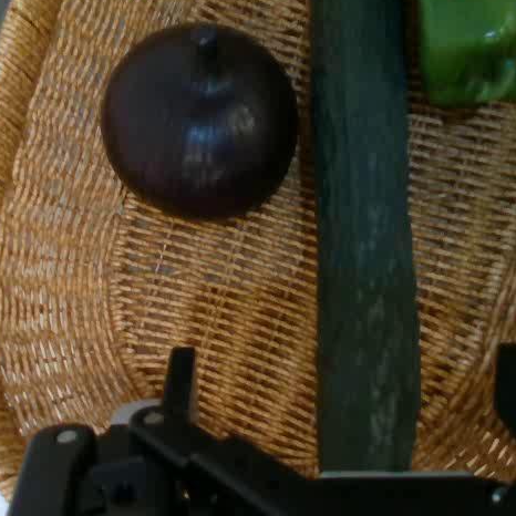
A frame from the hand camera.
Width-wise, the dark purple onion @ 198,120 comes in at 7.9 cm.
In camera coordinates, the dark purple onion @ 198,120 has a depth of 24.9 cm.
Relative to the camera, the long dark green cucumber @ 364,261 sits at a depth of 24.1 cm.
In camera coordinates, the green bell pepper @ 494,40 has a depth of 23.2 cm.
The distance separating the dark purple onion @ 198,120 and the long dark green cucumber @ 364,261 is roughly 8.0 cm.
